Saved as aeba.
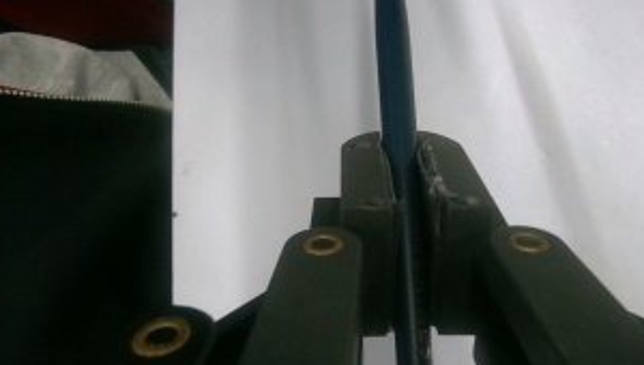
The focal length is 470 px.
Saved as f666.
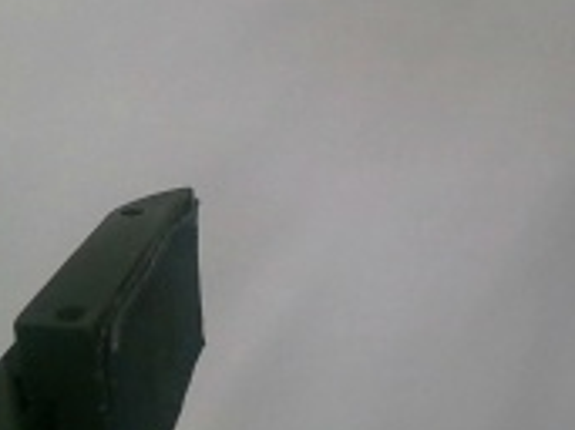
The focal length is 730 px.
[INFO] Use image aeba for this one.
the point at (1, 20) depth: 30 centimeters
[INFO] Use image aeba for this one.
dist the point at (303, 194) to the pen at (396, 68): 10 centimeters
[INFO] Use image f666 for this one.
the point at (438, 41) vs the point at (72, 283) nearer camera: the point at (72, 283)
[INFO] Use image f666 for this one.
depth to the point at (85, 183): 19 centimeters
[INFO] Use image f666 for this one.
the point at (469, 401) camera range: 19 centimeters
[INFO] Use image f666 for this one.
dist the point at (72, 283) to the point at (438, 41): 18 centimeters
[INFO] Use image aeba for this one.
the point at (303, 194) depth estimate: 19 centimeters
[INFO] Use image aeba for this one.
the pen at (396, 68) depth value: 10 centimeters
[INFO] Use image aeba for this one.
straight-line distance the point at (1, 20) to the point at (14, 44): 4 centimeters
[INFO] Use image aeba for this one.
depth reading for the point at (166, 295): 20 centimeters
